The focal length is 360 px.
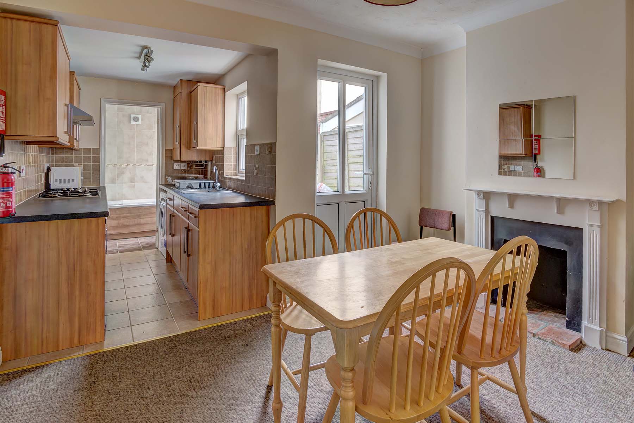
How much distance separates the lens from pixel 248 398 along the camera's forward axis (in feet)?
6.34

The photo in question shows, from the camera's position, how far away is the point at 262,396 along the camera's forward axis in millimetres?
1949

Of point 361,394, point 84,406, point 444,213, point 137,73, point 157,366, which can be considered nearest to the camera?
point 361,394

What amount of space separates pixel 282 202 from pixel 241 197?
0.52 meters

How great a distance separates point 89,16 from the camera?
2332 mm

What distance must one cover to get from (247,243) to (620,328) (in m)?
2.77

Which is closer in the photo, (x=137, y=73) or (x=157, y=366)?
(x=157, y=366)

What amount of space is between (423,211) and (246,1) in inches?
101

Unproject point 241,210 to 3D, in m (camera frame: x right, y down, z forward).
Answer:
(-0.63, 0.00, 2.97)

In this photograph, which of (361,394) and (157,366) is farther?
(157,366)

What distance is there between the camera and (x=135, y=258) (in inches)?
185

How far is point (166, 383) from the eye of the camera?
2043 millimetres

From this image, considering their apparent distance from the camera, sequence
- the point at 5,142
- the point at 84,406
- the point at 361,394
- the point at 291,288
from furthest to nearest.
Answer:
the point at 5,142 > the point at 84,406 > the point at 291,288 > the point at 361,394

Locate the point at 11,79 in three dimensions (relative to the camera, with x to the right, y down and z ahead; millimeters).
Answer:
(-2010, -865, 2338)

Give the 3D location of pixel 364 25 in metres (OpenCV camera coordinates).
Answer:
(0.44, -1.69, 3.25)

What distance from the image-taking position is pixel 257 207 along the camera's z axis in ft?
10.0

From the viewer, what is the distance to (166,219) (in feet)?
14.6

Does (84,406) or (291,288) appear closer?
(291,288)

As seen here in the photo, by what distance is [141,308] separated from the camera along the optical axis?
3.10 meters

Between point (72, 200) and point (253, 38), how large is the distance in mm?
2232

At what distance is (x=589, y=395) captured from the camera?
1.94 meters

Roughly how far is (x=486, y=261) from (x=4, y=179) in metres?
2.85

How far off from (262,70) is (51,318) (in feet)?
8.33
